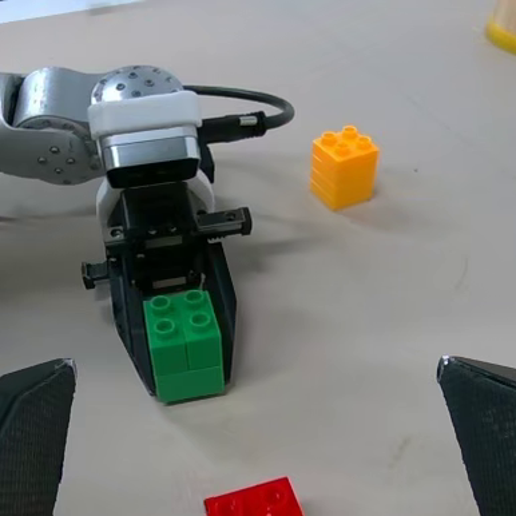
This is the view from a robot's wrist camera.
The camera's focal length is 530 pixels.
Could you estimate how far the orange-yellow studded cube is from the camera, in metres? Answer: About 0.322 m.
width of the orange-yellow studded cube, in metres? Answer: About 0.041 m.
